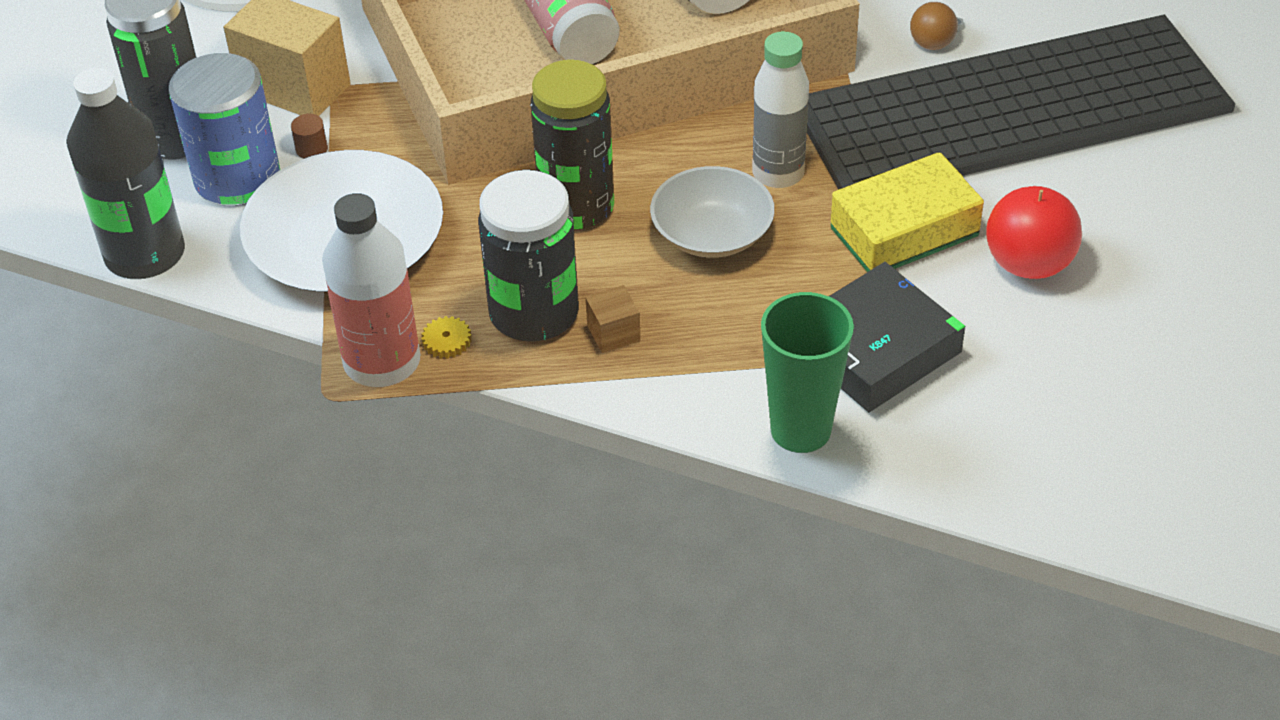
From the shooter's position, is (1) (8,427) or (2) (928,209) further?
(1) (8,427)

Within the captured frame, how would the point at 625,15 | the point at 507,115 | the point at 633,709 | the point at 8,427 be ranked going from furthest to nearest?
1. the point at 8,427
2. the point at 633,709
3. the point at 625,15
4. the point at 507,115

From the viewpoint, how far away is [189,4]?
1828 mm

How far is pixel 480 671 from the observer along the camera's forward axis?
234.3 cm

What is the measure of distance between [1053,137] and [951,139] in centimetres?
8.7

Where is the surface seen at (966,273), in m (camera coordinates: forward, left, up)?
(1.571, -0.262, 0.070)

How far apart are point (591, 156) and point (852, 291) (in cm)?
23.3

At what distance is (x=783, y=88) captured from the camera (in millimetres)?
1565

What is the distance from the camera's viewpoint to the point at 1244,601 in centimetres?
135.3

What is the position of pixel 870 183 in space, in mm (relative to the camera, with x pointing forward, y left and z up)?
(1583, -187, 143)

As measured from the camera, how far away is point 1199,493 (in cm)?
141.7

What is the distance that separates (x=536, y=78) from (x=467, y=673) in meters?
1.01

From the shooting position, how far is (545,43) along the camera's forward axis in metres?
1.77

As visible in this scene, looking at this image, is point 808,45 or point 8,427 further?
point 8,427

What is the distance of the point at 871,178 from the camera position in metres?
1.59

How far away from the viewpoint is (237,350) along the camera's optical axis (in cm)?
270.2

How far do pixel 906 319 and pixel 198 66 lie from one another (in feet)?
2.00
